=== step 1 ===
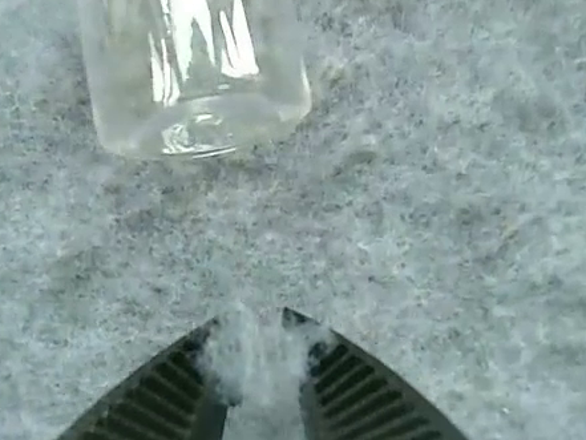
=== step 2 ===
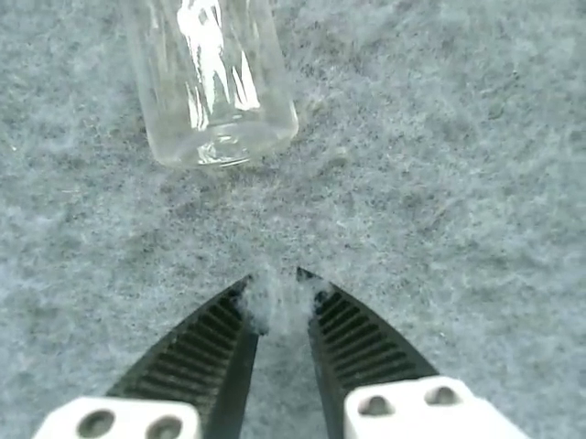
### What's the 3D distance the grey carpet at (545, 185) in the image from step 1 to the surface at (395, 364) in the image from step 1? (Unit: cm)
Around 5.2 cm.

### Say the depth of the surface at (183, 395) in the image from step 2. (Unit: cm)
Roughly 8.2 cm from the viewpoint.

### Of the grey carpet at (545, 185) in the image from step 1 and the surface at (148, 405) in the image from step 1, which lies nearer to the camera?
It's the surface at (148, 405) in the image from step 1.

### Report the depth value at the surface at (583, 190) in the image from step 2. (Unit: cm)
The surface at (583, 190) in the image from step 2 sits about 13.0 cm away.

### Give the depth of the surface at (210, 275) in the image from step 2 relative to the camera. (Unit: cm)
13.6 cm or so.

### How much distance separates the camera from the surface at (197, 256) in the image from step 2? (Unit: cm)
Its depth is about 13.6 cm.

